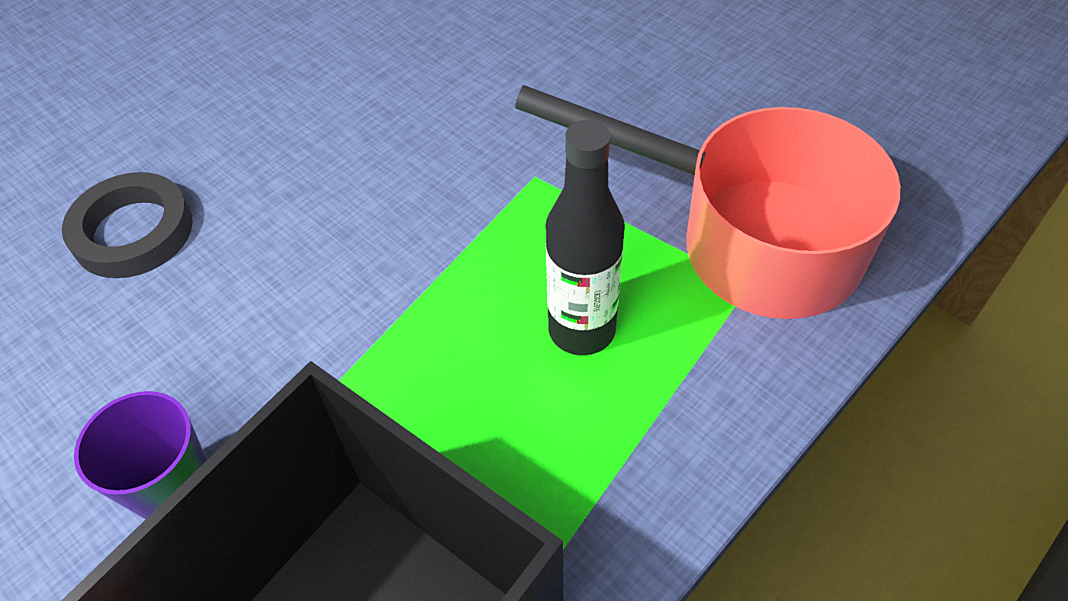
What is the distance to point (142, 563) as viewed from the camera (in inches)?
20.13

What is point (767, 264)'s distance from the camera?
0.722 metres

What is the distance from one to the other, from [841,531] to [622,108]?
749mm

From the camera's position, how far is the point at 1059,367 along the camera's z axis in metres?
1.455

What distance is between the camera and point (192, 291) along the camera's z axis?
814 mm

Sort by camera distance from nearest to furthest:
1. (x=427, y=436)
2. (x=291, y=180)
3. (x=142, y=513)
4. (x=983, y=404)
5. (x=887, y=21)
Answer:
(x=142, y=513) < (x=427, y=436) < (x=291, y=180) < (x=887, y=21) < (x=983, y=404)

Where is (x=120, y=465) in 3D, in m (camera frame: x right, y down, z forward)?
(-0.310, 0.124, 0.662)

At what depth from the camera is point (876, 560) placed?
50.30 inches

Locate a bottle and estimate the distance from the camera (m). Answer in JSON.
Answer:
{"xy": [584, 246], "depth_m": 0.645}

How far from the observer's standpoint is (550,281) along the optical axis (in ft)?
2.306

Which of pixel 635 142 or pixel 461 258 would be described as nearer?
pixel 635 142

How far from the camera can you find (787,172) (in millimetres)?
855

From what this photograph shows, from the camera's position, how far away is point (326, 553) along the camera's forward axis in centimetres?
66.3

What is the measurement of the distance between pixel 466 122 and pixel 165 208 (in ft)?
1.026

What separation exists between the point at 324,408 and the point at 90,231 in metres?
0.409

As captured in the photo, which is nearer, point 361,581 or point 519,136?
point 361,581

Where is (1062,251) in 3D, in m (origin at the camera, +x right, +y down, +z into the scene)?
(0.956, -0.089, 1.595)

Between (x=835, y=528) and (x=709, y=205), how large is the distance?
2.531 ft

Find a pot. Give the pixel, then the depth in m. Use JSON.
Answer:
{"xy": [770, 200], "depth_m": 0.853}
